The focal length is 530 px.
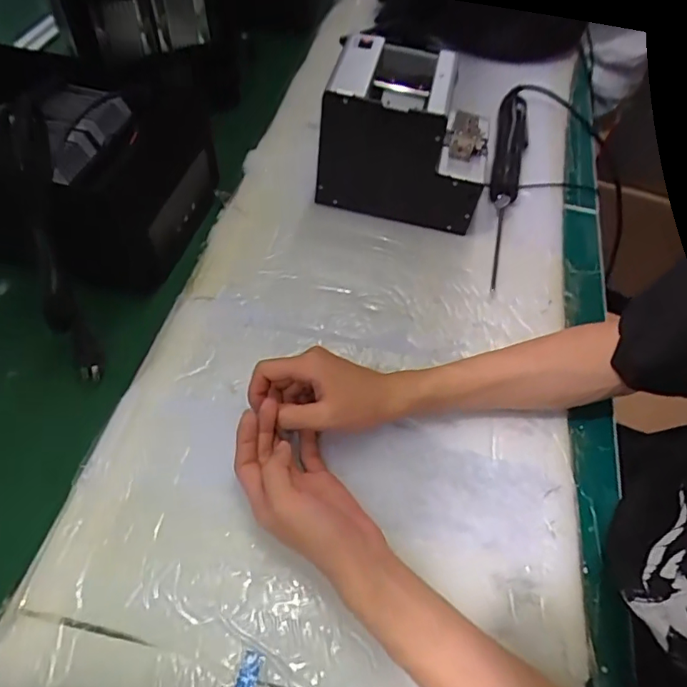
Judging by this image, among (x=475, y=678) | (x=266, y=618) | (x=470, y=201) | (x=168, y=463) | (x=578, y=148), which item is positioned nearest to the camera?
(x=475, y=678)

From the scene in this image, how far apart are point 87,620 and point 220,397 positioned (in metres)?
0.189

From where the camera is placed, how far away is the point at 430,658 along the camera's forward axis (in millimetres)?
329

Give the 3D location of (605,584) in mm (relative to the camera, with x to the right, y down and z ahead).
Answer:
(202, 186, 409)

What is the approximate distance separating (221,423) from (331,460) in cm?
9.9

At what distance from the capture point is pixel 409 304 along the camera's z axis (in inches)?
21.43

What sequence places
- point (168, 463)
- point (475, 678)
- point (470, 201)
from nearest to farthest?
point (475, 678), point (168, 463), point (470, 201)

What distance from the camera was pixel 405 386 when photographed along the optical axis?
0.434 metres

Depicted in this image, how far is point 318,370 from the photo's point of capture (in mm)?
419

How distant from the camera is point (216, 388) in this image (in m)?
0.472

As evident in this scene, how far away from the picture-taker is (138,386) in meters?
0.465

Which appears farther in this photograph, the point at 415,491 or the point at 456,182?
the point at 456,182

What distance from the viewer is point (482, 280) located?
0.566 metres

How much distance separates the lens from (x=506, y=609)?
39.1 cm

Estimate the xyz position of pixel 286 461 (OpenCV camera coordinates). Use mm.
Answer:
(-41, 85, 379)

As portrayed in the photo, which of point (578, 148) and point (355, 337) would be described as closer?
point (355, 337)

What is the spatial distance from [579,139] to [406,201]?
13.98 inches

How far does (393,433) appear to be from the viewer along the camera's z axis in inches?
18.07

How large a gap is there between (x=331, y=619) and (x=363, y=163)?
41.4 centimetres

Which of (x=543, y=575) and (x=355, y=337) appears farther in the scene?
(x=355, y=337)

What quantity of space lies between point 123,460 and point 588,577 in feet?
1.232

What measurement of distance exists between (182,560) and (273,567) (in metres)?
0.066

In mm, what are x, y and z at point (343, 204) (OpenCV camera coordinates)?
(0, -157, 601)
